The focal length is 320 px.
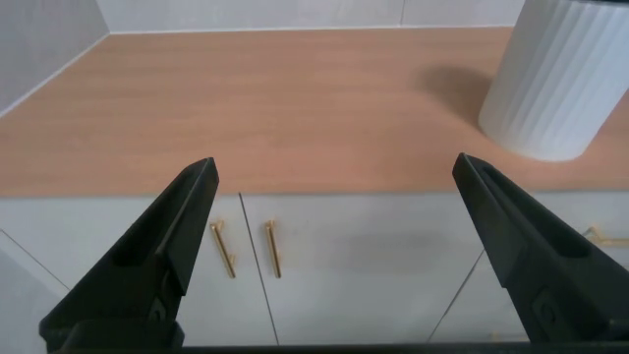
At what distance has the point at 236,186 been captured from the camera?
1.337 ft

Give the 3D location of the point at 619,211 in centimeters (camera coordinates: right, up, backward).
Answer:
(46.7, -4.6, -47.8)

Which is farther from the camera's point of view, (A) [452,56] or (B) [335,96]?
(A) [452,56]

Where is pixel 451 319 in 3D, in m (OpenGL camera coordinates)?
(0.353, -0.349, -0.804)

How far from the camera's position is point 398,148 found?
17.99 inches

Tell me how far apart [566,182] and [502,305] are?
0.447 m

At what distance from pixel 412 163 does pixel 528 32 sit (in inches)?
8.06

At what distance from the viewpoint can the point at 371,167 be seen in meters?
0.427

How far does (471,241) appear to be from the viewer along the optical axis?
20.80 inches

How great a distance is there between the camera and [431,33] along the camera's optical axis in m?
0.811

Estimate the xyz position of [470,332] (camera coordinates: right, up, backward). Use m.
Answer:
(0.447, -0.429, -0.897)

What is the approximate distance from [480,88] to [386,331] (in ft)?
2.146

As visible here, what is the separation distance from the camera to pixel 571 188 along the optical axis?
1.361 ft

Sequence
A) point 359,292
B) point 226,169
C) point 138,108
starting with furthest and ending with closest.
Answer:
point 359,292 > point 138,108 > point 226,169

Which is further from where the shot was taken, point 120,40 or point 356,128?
point 120,40

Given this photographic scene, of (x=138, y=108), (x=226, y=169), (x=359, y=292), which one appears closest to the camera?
(x=226, y=169)

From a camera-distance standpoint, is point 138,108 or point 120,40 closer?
point 138,108

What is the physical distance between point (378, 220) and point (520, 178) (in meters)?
0.196

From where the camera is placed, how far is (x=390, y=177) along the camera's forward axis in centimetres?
41.3

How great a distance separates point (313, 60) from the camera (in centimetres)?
68.4

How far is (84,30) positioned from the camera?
0.725 m

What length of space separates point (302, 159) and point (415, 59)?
1.375 feet

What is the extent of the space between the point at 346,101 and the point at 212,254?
353 millimetres
